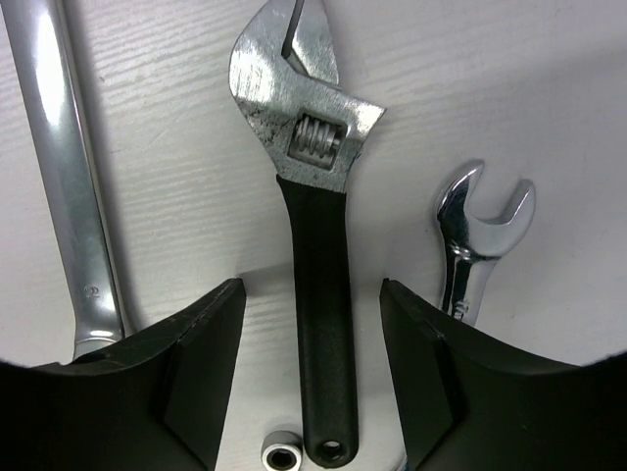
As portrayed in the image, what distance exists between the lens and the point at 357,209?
13.9 centimetres

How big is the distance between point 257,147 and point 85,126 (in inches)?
2.32

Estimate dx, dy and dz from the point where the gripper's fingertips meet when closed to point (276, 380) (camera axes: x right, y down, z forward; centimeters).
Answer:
(-1.4, 4.1, 1.5)

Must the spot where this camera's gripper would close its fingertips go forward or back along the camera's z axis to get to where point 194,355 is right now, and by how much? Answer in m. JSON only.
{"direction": "back", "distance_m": 0.059}

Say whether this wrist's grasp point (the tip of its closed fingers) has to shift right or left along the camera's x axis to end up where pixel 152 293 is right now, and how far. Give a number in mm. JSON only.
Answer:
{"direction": "left", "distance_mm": 62}

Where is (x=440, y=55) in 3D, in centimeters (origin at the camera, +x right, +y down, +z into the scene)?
(4.2, -5.7, 12.2)

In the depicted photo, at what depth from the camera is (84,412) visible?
0.169 feet

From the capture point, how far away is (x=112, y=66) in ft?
0.410

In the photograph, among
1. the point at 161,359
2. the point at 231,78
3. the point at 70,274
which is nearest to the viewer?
the point at 161,359

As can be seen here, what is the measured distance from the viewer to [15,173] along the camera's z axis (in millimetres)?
137

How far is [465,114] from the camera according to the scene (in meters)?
0.128

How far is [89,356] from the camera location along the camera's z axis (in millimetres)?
75

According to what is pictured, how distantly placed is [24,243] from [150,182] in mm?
57

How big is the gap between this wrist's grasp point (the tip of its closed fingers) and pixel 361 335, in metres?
0.030

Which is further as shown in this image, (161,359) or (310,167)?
(310,167)

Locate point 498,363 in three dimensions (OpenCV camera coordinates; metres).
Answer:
(0.033, 0.023, 0.068)

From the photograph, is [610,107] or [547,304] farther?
[547,304]

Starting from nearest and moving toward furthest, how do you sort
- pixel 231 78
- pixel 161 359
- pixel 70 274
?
pixel 161 359 < pixel 231 78 < pixel 70 274

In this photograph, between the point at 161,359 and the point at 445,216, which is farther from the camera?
the point at 445,216

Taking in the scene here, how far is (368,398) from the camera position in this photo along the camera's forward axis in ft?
0.545

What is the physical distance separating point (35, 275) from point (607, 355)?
233 millimetres

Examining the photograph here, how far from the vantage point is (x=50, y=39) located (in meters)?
0.121

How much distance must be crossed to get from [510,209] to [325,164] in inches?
2.67

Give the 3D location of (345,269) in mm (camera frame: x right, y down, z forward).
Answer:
(13, 13, 141)

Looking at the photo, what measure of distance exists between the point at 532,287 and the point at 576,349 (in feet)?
0.120

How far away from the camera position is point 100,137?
0.132m

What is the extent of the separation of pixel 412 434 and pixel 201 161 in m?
0.107
